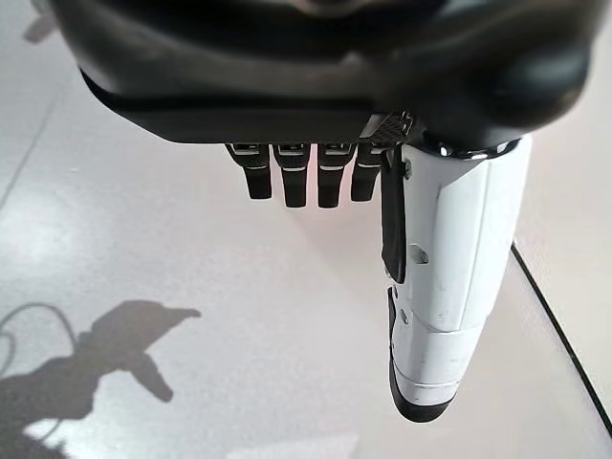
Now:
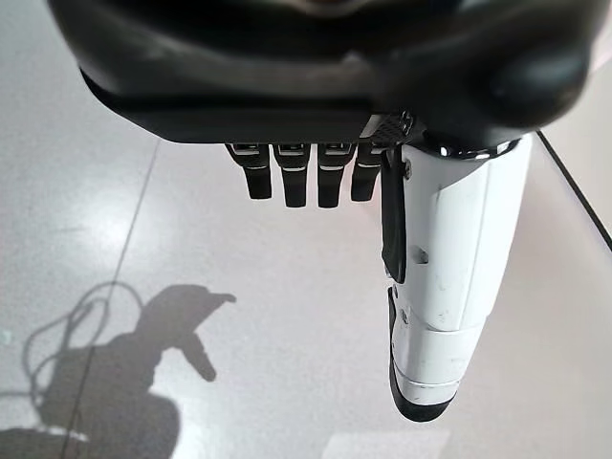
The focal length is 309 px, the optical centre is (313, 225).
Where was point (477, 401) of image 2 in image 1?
[385, 403]
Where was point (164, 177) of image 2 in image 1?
[44, 169]
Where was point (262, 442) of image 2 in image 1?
out of view
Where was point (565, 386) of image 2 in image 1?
[466, 383]
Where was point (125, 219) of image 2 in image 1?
out of view
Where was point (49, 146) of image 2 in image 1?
out of view
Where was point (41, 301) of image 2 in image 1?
out of view
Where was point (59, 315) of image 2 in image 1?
out of view
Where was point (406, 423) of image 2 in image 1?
[312, 432]
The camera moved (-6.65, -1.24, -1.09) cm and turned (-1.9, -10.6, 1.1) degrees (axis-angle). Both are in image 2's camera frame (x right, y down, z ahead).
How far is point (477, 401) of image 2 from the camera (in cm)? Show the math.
Same point in image 1: (385, 403)
Lens distortion: small
Corrected for the turn = (385, 403) rotated by (1.9, 10.6, -1.1) degrees = (450, 398)
Parallax in x = 450 − 477 = -27 px
Pixels from centre = 450 − 313 = 137 px
Depth = (focal length × move right − pixels from centre × move ahead) ÷ parallax = (309 × (-6.65) − 137 × (-1.09)) ÷ (-27) = (-2054.85 − (-149.33)) ÷ (-27) = -1905.52 ÷ (-27) = 70.6 cm
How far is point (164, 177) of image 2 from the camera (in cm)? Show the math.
Same point in image 1: (44, 169)
Lens distortion: small
Corrected for the turn = (44, 169) rotated by (1.9, 10.6, -1.1) degrees = (129, 170)
Parallax in x = 129 − 164 = -35 px
Pixels from centre = 129 − 313 = -184 px
Depth = (focal length × move right − pixels from centre × move ahead) ÷ parallax = (309 × (-6.65) − (-184) × (-1.09)) ÷ (-35) = (-2054.85 − 200.56) ÷ (-35) = -2255.41 ÷ (-35) = 64.4 cm
